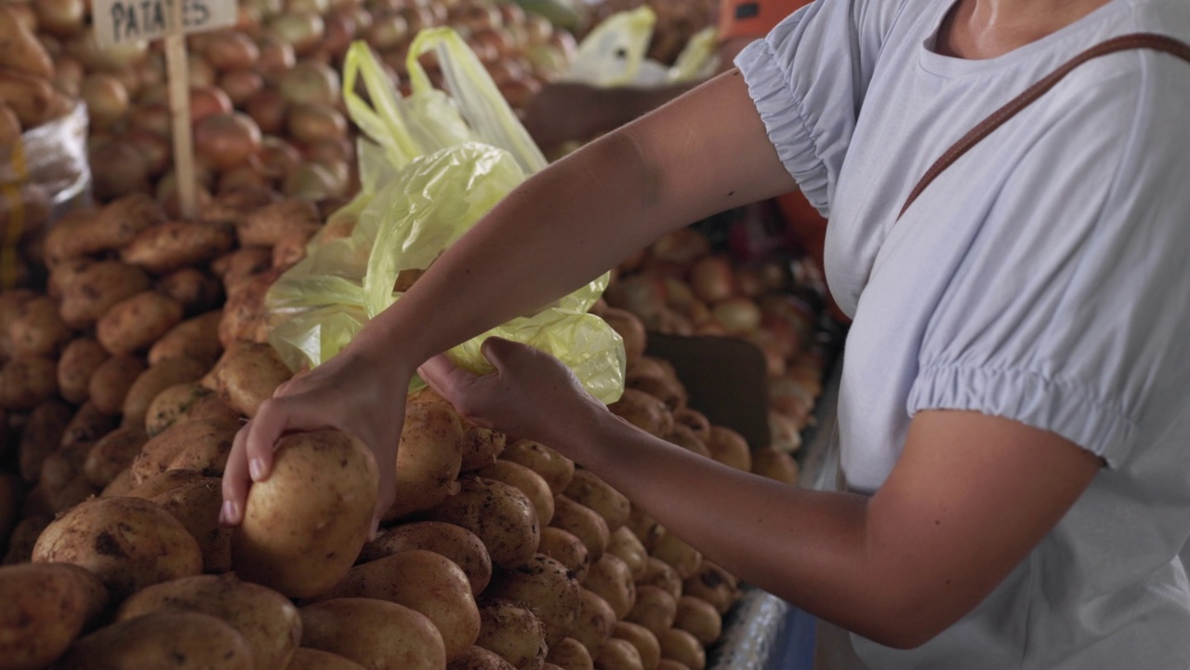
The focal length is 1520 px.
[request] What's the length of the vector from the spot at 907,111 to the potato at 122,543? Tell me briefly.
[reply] roughly 0.652 m
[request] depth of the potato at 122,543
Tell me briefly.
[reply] It's roughly 1.068 m from the lens.
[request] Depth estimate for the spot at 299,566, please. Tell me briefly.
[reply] It's 1.068 m away.
